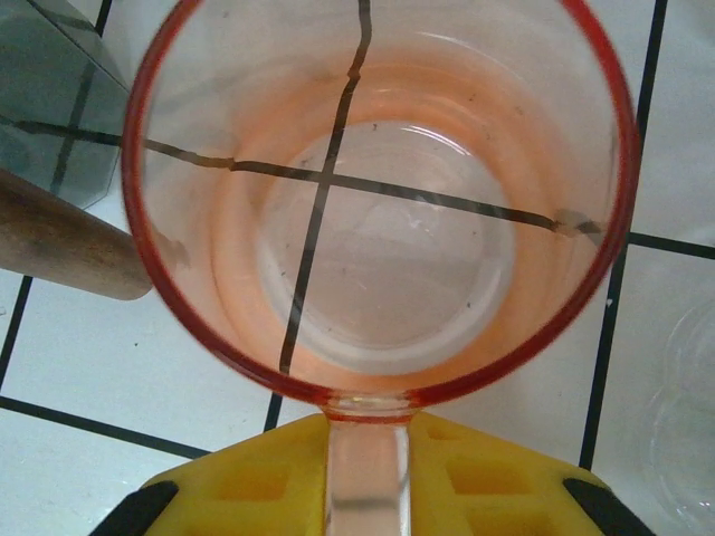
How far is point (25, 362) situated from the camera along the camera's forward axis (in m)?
0.15

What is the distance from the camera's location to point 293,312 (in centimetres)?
14.8

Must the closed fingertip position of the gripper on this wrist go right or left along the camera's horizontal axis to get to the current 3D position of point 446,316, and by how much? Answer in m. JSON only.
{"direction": "right", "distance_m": 0.027}

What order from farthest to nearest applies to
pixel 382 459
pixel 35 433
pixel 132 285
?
pixel 35 433, pixel 132 285, pixel 382 459

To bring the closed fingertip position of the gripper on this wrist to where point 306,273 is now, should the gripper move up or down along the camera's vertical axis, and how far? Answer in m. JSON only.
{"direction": "up", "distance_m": 0.034}

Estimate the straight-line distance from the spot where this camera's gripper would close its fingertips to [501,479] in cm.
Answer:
3.1

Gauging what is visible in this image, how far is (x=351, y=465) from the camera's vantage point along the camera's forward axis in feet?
0.25

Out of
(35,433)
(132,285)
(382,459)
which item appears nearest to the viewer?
(382,459)

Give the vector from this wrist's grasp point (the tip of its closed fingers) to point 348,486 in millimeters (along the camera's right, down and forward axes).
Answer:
(-4, 2, -18)

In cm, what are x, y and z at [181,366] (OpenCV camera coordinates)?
(-6.0, 3.2, 15.0)

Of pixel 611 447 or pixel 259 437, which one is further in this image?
pixel 611 447

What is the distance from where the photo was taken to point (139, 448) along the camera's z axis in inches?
5.84

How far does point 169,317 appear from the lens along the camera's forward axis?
153mm

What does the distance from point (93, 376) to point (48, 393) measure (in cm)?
1.7

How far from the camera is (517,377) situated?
0.461 ft

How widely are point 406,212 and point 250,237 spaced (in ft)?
0.17

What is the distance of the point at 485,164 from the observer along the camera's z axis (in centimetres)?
14.6

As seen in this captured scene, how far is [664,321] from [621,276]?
0.061ft

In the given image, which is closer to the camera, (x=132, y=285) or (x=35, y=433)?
(x=132, y=285)

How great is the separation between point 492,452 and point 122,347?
13.2 centimetres

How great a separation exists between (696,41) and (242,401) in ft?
0.64

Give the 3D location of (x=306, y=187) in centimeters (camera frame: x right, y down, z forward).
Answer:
(-1.7, -2.9, 15.0)

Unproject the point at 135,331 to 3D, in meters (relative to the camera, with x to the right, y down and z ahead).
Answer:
(-0.077, 0.020, 0.153)

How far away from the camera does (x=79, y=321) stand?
0.508ft

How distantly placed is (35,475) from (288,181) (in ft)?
0.44

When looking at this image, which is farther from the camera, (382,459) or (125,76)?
(125,76)

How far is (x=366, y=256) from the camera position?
147mm
